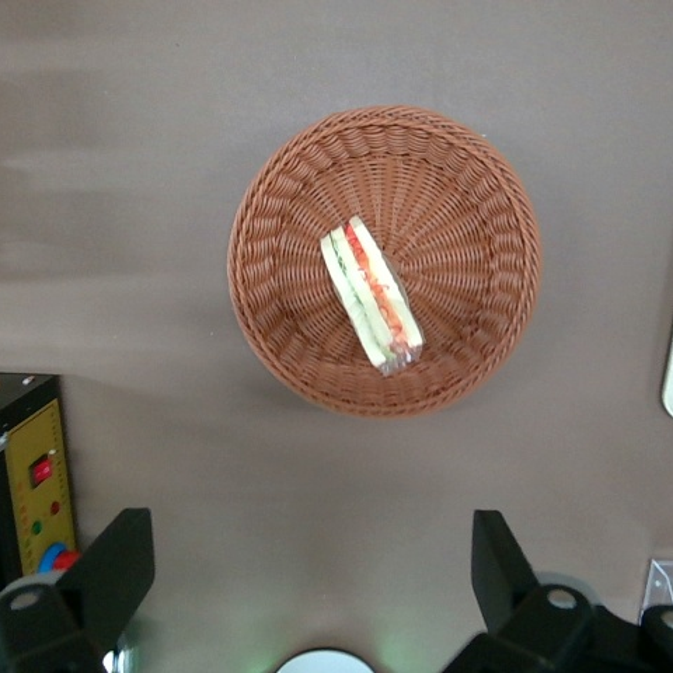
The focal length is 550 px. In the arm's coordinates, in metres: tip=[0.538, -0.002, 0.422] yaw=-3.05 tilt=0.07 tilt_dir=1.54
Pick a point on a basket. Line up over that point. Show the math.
Basket: pixel (442, 202)
Going straight down, the gripper lands at: (344, 315)
Offset right in the picture: about 0.095 m
Offset up in the picture: about 0.098 m
Picture right, in the arm's axes = (cos(yaw), sin(yaw)) = (cos(-3.05), sin(-3.05)) = (-0.996, -0.091)
Picture up, in the arm's axes = (-sin(yaw), cos(yaw)) = (0.091, -0.996)
Move = offset right * picture right + offset up * picture up = 0.095 * (-0.996, -0.091) + 0.098 * (0.091, -0.996) = (-0.086, -0.106) m
New position = tip + move = (0.538, -0.002) + (-0.086, -0.106) = (0.452, -0.108) m
Length of the move = sqrt((-0.086)^2 + (-0.106)^2) = 0.136 m
Lined up to begin with (within 0.02 m)? 0.136 >= 0.02, so no
